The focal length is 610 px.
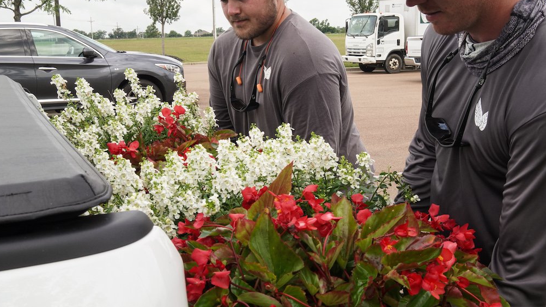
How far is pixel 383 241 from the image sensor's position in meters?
1.35

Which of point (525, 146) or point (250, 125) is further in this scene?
point (250, 125)

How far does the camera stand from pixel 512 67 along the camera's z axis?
149 centimetres

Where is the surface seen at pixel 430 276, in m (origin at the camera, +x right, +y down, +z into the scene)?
(0.32, 0.25, 1.22)

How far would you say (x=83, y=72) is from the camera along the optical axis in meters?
11.1

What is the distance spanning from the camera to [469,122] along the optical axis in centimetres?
161

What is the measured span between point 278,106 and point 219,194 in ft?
3.61

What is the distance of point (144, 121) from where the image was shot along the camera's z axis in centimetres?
323

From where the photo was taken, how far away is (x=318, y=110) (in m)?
2.68

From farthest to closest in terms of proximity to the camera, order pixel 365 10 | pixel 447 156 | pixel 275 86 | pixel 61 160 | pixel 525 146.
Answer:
pixel 365 10, pixel 275 86, pixel 447 156, pixel 525 146, pixel 61 160

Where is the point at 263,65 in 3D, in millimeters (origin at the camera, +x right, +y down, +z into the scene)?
(-43, -424, 2957)

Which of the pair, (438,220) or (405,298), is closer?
(405,298)

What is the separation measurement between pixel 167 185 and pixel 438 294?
871mm

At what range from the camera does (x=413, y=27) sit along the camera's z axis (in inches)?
889

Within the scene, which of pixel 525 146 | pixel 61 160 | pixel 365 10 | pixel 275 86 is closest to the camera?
pixel 61 160

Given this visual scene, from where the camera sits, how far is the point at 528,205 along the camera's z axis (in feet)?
4.45

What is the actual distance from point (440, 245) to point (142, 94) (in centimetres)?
257

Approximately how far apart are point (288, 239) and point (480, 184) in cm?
59

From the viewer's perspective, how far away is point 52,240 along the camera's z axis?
93 centimetres

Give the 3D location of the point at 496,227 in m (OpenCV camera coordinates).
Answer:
(0.60, 0.20, 1.62)

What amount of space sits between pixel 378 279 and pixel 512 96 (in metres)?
0.56

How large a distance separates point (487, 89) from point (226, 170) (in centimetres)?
79

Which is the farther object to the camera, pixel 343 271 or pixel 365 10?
pixel 365 10
